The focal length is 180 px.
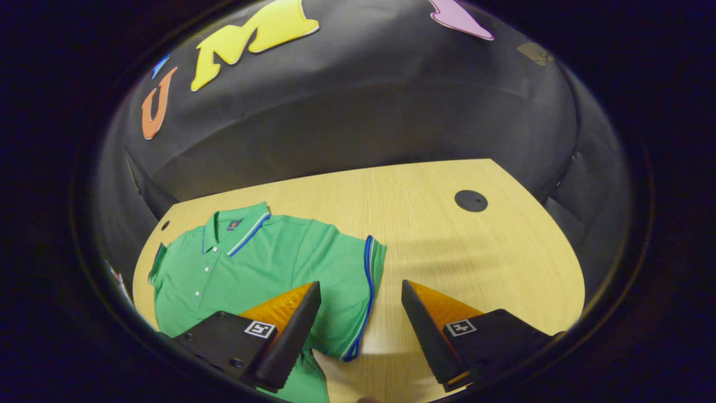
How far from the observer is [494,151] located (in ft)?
1.008

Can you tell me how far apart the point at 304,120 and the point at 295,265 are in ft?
0.903

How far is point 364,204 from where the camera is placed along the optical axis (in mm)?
265

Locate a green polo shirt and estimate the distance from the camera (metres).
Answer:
(251, 268), 0.188 metres

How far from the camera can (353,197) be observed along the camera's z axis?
0.284 meters

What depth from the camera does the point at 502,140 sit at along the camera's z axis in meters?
0.282

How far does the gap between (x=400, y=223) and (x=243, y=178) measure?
395mm

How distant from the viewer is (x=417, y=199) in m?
0.254

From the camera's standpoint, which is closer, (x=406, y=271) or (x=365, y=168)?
(x=406, y=271)

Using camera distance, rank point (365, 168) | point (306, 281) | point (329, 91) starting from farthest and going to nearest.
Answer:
1. point (365, 168)
2. point (329, 91)
3. point (306, 281)

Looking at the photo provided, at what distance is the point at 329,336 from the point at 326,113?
0.359m

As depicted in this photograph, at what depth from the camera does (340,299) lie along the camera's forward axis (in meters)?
0.152

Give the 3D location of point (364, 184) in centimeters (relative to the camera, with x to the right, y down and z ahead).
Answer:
(1.1, -4.4, 31.0)

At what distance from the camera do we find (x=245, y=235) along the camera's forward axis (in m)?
0.242

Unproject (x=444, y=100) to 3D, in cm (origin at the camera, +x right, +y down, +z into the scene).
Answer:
(15.7, -22.0, 24.3)

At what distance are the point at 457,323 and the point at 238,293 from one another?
0.731ft

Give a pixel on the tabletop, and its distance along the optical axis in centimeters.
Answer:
[447, 246], 17.9 centimeters

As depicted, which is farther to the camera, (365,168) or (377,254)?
(365,168)

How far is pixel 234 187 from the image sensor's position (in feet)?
1.310
